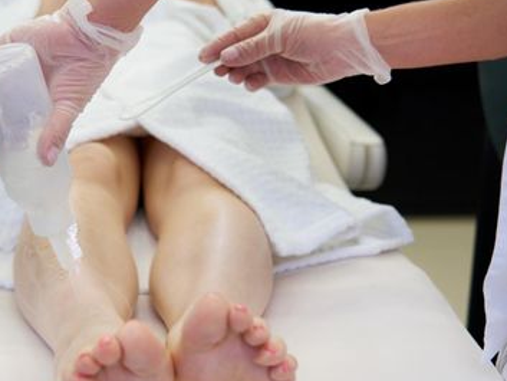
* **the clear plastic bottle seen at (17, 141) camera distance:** 1.23m
